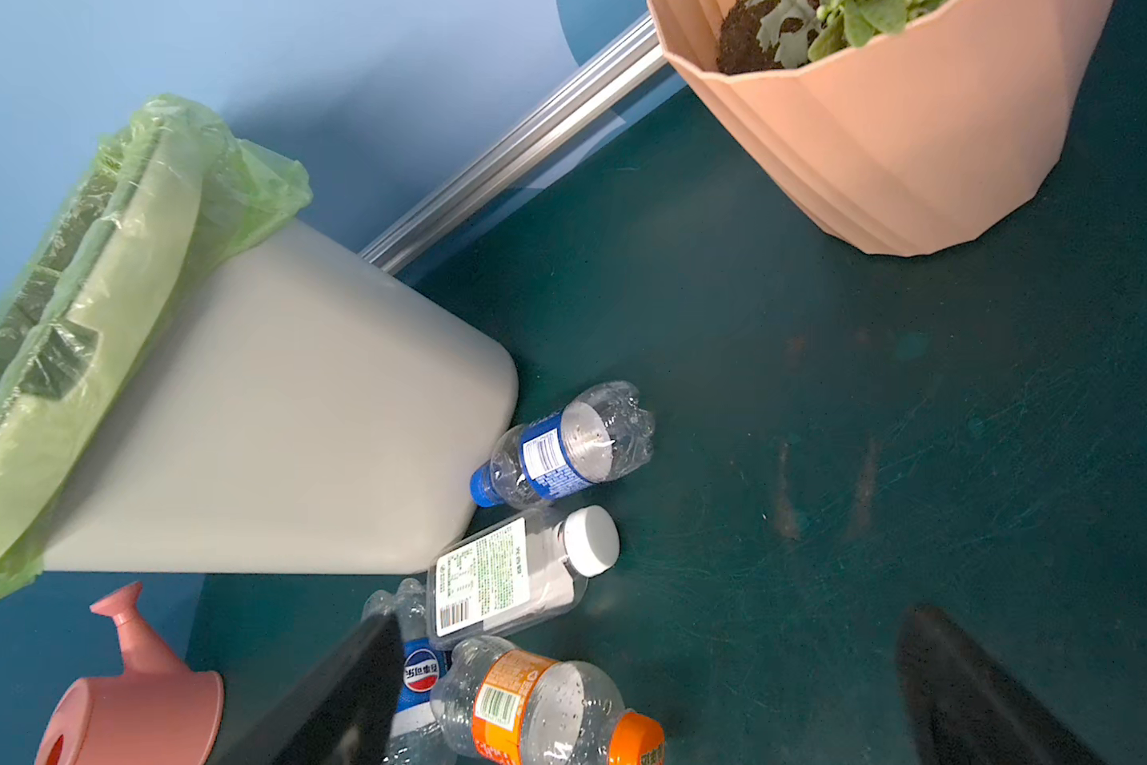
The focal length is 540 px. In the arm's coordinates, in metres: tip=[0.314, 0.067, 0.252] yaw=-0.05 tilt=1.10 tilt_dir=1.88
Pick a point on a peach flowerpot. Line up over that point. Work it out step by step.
Peach flowerpot: at (897, 122)
Going straight down, the gripper lands at: (899, 647)
Offset right in the image ~ 0.066 m
Offset up in the image ~ 0.174 m
Image right, in the arm's axes = (cos(yaw), sin(yaw)) = (cos(-0.05), sin(-0.05)) = (0.999, -0.050)
Image up, in the arm's axes = (-sin(yaw), cos(yaw)) = (0.050, 0.999)
Move = offset right * image right + offset up * image up = 0.066 * (0.999, -0.050) + 0.174 * (0.050, 0.999) = (0.075, 0.171) m
Goal = tip + move = (0.314, 0.067) + (0.075, 0.171) = (0.389, 0.238) m
Length of the move = sqrt(0.075**2 + 0.171**2) = 0.187 m
Lined up already (within 0.02 m)? 0.187 >= 0.02, so no
